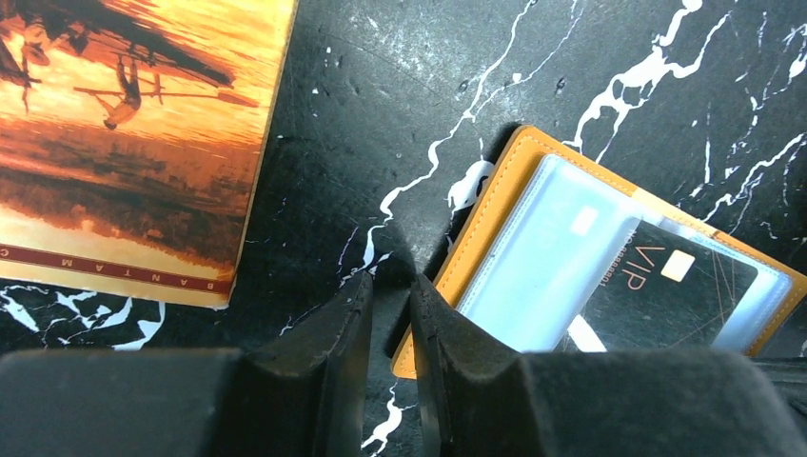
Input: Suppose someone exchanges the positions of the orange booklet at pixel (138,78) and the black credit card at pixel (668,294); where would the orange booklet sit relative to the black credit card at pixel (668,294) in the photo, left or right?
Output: Right
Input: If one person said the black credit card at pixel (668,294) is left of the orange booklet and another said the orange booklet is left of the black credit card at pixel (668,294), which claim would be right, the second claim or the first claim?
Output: The second claim
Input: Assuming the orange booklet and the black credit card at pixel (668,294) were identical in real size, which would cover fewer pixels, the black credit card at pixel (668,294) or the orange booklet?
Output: The black credit card
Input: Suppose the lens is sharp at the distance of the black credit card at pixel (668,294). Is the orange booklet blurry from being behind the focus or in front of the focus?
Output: In front of the focus
